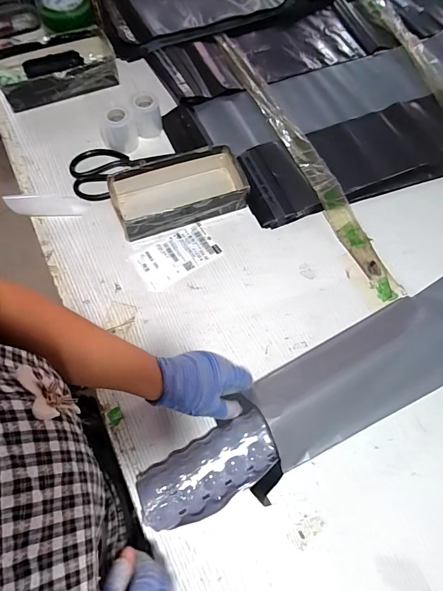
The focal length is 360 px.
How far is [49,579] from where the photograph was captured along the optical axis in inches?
8.76

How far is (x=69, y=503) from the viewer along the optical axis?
25.4 centimetres

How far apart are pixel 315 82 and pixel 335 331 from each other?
0.559m

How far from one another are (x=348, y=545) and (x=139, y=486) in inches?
10.31

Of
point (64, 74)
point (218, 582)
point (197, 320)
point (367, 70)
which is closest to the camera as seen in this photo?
point (218, 582)

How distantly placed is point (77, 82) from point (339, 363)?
26.98 inches

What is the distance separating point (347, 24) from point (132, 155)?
637 mm

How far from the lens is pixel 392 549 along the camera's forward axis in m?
0.445

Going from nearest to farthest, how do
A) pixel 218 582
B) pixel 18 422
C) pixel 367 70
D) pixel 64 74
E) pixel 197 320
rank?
pixel 18 422, pixel 218 582, pixel 197 320, pixel 64 74, pixel 367 70

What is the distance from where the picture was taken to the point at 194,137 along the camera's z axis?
70.0 centimetres

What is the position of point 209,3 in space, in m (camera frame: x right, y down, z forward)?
(-0.029, -0.688, 0.830)

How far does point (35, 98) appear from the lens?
0.666 meters

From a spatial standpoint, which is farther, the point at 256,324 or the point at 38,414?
the point at 256,324

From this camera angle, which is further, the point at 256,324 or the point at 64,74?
the point at 64,74

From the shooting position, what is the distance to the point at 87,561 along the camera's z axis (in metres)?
0.249

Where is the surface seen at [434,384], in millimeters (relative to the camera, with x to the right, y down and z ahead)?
(284, 118, 487)

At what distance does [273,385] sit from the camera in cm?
47.3

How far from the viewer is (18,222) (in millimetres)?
1533

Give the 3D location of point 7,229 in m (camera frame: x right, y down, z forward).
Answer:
(-0.919, -0.287, 1.541)

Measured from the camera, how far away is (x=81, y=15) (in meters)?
0.678

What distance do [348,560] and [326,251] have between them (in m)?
0.420

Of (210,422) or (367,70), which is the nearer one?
(210,422)

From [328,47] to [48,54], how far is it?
0.596 metres
